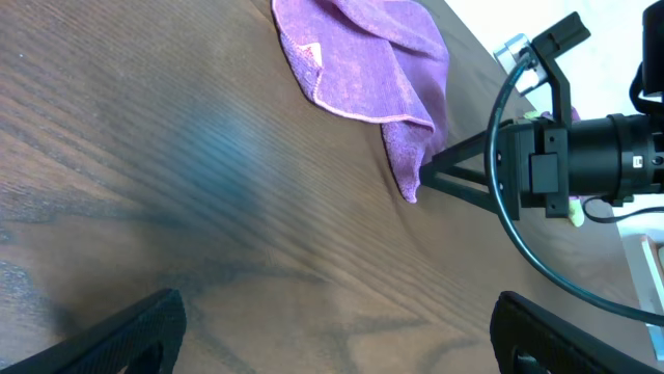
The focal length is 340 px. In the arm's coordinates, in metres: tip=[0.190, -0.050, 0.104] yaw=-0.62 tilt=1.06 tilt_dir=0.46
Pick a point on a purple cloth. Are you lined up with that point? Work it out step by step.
Purple cloth: at (365, 50)
Going straight down, the gripper lands at: (189, 320)
Gap right in the picture ≈ 0.121 m
Gap up in the picture ≈ 0.257 m
Picture right, in the arm's axes = (cos(yaw), sin(yaw)) = (cos(-0.62), sin(-0.62)) = (0.814, -0.581)
Picture up, in the arm's axes = (-sin(yaw), cos(yaw)) = (0.581, 0.814)
Move = gap right × picture right + gap up × picture up = 0.121 × (0.814, -0.581) + 0.257 × (0.581, 0.814) = (0.248, 0.139) m
Target = tip + move = (0.190, -0.050) + (0.248, 0.139) = (0.438, 0.089) m
Distance to move = √(0.248² + 0.139²) = 0.284 m
Lined up (within 0.02 m)? 0.284 ≥ 0.02, so no
